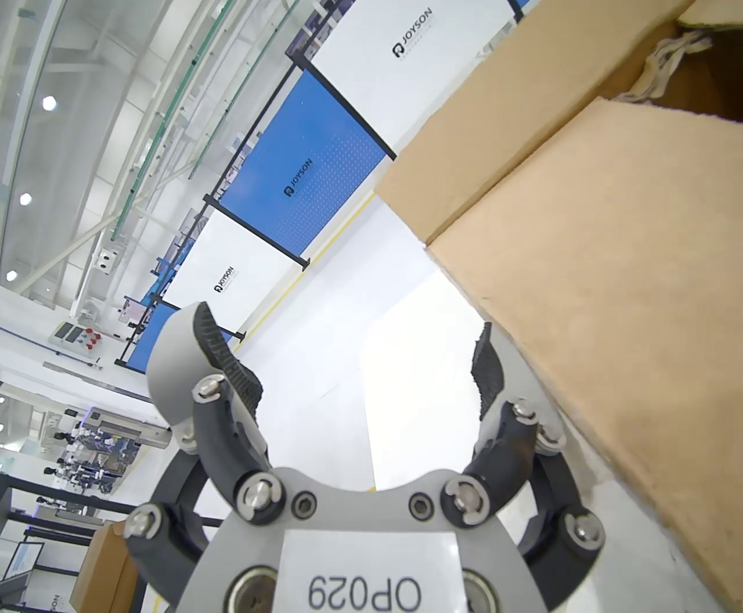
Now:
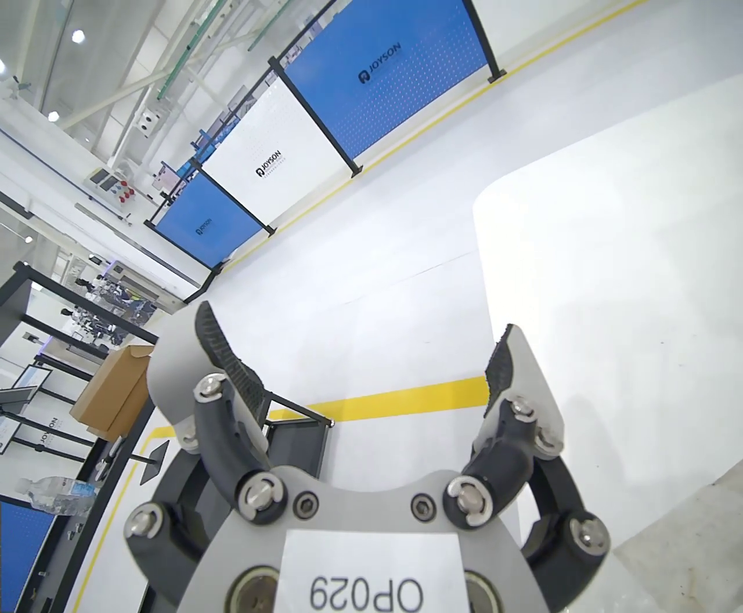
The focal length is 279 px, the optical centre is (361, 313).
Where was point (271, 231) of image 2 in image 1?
[241, 336]
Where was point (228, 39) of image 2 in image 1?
[168, 173]
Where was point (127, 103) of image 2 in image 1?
[83, 249]
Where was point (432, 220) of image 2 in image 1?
[378, 298]
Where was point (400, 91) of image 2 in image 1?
[322, 193]
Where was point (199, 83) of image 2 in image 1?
[148, 217]
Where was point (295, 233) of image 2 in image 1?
[263, 333]
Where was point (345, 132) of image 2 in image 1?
[286, 236]
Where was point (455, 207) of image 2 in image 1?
[394, 282]
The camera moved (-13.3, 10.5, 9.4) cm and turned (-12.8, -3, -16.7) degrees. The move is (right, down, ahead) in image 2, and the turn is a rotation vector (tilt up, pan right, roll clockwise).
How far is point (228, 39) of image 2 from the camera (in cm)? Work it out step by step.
Match in image 1: (168, 173)
Lens distortion: too large to triangulate
Depth by eye: about 687.9 cm
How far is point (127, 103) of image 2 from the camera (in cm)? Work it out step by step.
Match in image 1: (83, 249)
Lens distortion: too large to triangulate
Depth by eye: about 613.0 cm
